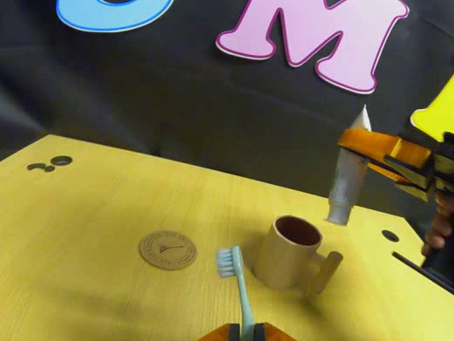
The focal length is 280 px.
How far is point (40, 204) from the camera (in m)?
0.40
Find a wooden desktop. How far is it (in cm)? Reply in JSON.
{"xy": [25, 286], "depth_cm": 26.1}
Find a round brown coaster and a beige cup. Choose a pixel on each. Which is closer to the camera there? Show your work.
Round brown coaster: at (168, 248), depth ≈ 42.3 cm
Beige cup: at (289, 252), depth ≈ 37.6 cm
Comparison: 37.6 < 42.3
Answer: beige cup
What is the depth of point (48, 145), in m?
0.58
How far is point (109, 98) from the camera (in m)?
0.55
